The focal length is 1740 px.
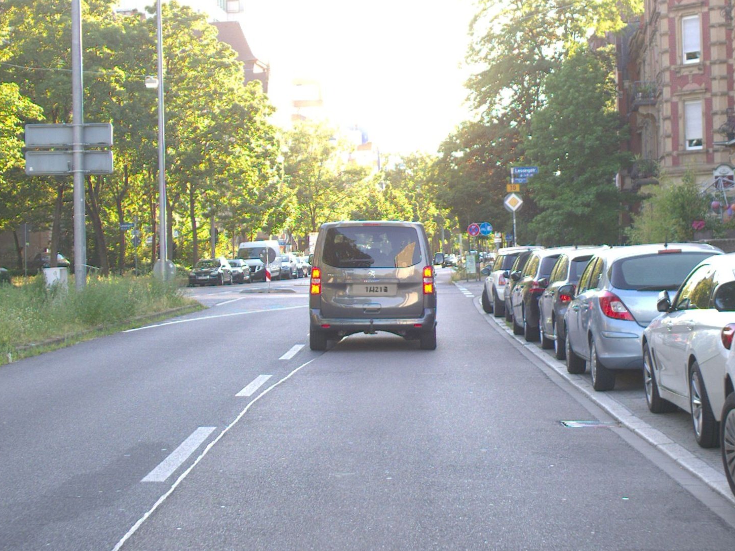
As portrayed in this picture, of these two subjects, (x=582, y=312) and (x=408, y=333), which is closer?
(x=582, y=312)

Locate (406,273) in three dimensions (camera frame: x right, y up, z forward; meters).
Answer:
(0.55, 0.02, 24.32)

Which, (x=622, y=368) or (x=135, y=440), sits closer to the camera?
(x=135, y=440)

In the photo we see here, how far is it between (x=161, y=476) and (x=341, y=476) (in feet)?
3.87

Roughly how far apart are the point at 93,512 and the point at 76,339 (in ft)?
55.0

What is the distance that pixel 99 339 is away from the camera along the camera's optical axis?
91.0 feet

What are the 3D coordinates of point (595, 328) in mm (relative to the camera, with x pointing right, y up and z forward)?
(2506, -579, 19001)

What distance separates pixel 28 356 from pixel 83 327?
578cm

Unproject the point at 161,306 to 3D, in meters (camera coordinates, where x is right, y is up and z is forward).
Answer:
(-4.28, -0.64, 36.17)

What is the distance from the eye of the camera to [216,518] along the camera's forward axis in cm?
971

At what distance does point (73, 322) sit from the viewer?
28223mm

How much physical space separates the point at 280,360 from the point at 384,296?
78.3 inches

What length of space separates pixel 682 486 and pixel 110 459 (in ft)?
13.2

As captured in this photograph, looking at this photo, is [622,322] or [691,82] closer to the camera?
[622,322]

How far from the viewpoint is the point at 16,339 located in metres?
23.3

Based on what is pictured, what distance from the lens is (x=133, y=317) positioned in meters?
32.4

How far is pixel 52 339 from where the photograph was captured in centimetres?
2547

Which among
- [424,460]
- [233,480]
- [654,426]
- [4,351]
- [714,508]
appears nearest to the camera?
[714,508]

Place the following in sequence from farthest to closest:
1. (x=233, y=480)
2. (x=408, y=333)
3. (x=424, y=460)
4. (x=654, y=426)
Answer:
(x=408, y=333)
(x=654, y=426)
(x=424, y=460)
(x=233, y=480)

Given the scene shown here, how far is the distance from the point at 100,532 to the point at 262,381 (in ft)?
32.7

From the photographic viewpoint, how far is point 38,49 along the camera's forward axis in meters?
80.0

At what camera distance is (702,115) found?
2849 inches

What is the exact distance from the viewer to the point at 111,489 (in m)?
10.8
